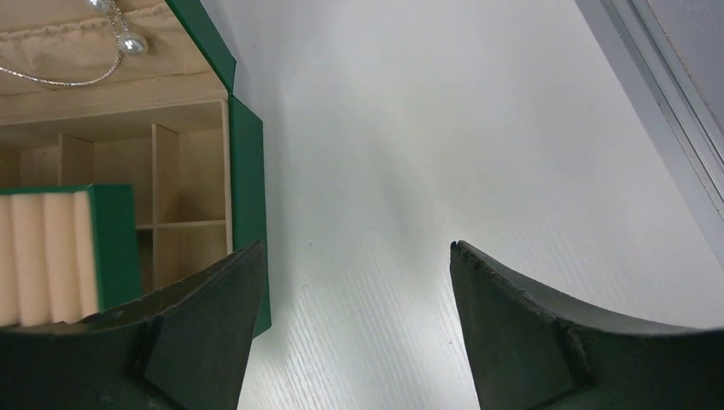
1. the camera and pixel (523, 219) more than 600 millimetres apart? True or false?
False
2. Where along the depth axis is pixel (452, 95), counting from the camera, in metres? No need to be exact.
0.30 metres
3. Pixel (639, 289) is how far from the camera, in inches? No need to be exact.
11 inches
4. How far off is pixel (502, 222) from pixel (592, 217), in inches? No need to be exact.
3 inches
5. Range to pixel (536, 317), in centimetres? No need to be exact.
8 centimetres
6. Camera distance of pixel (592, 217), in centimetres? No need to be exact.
28 centimetres
